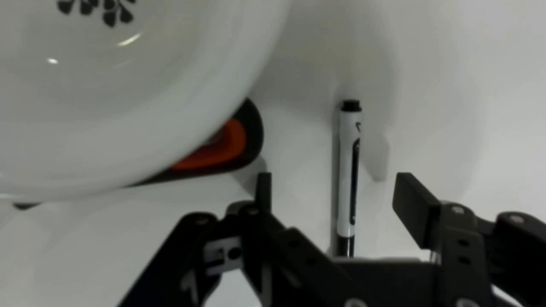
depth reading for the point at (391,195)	19 centimeters
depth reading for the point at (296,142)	17 centimeters
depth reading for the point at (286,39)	15 centimeters
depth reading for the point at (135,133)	11 centimeters
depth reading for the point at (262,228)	11 centimeters
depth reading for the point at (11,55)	12 centimeters
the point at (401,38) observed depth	16 centimeters
